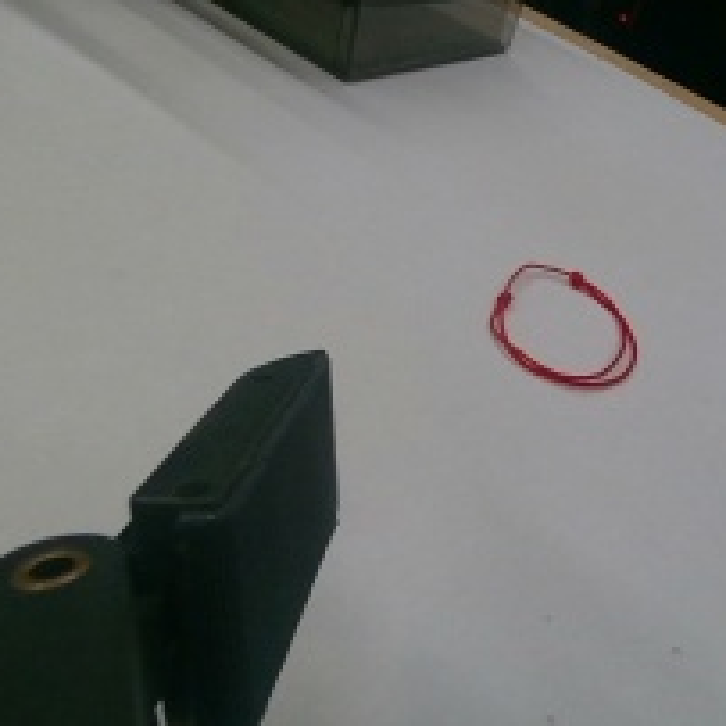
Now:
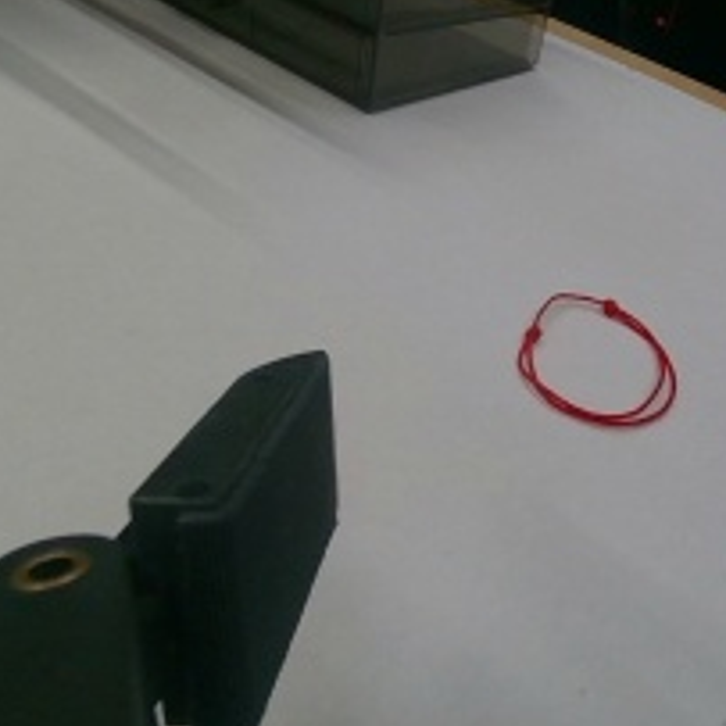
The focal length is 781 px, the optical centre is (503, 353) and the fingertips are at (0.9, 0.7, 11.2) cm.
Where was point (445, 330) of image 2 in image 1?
[420, 291]
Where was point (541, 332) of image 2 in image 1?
[512, 297]
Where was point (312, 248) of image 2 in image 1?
[293, 208]
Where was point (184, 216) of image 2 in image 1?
[167, 168]
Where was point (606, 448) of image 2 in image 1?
[572, 410]
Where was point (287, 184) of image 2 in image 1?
[268, 145]
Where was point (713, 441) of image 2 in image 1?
[673, 407]
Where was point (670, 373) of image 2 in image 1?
[631, 340]
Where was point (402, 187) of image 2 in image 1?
[379, 156]
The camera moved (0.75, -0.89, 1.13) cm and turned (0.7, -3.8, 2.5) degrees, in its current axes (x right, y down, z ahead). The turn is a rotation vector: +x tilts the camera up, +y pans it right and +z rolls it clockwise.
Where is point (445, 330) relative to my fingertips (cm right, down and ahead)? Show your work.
Same point in image 1: (420, 291)
Lens distortion: small
With the camera's turn undone = (420, 291) rotated by (-0.7, 3.8, -2.5) degrees = (470, 303)
Disparity in y = 303 - 330 = -27 px
Pixels from centre = 303 - 353 = -50 px
Depth = (focal length * move down - pixels from centre * move ahead) / disparity = (781 * (-0.89) - (-50) * 1.13) / (-27) = (-695.09 - (-56.5)) / (-27) = -638.59 / (-27) = 23.7 cm
Right of the camera = (x - centre x) * depth / focal length = (445 - 503) * 23.7 / 781 = -1.8 cm
Down from the camera = (y - centre y) * depth / focal length = (330 - 353) * 23.7 / 781 = -0.7 cm
From the fingertips = (right, down, depth) - fingertips = (-1.8, -0.7, 23.7) - (0.9, 0.7, 11.2) = (-2.7, -1.4, 12.5) cm
If I closed now, would that point be between the fingertips? no
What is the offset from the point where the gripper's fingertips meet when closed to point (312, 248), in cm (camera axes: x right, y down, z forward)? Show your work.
Same point in image 1: (293, 208)
Lens distortion: small
With the camera's turn undone = (293, 208) rotated by (-0.7, 3.8, -2.5) degrees = (342, 228)
Disparity in x = 342 - 312 = 30 px
Pixels from centre = 342 - 503 = -161 px
Depth = (focal length * move right - pixels from centre * move ahead) / disparity = (781 * 0.75 - (-161) * 1.13) / 30 = (585.75 - (-181.93)) / 30 = 767.68 / 30 = 25.6 cm
Right of the camera = (x - centre x) * depth / focal length = (312 - 503) * 25.6 / 781 = -6.3 cm
Down from the camera = (y - centre y) * depth / focal length = (248 - 353) * 25.6 / 781 = -3.4 cm
From the fingertips = (right, down, depth) - fingertips = (-6.3, -3.4, 25.6) - (0.9, 0.7, 11.2) = (-7.2, -4.1, 14.4) cm
If I closed now, would that point be between the fingertips? no
